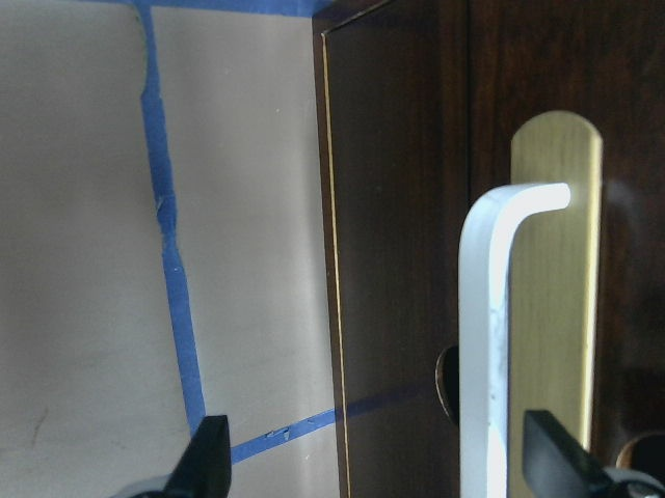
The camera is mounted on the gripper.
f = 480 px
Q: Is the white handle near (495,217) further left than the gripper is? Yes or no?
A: no
